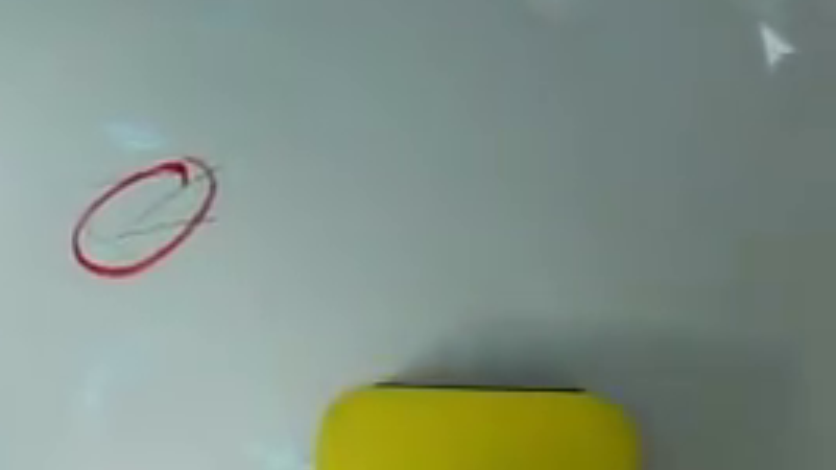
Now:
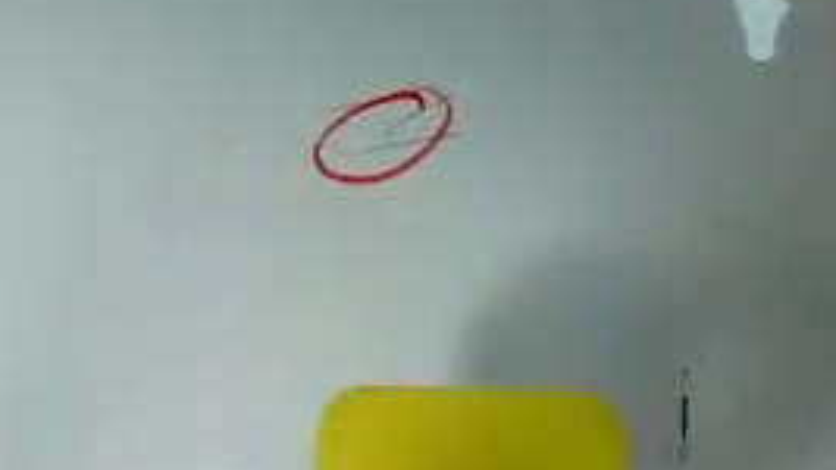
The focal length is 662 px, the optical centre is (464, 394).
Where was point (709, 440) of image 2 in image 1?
out of view
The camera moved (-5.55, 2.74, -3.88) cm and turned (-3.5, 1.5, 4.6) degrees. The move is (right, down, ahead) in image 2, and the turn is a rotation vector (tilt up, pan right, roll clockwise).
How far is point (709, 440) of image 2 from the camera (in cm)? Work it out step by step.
Match in image 1: out of view, so can't triangulate
Estimated depth ≈ 16.6 cm
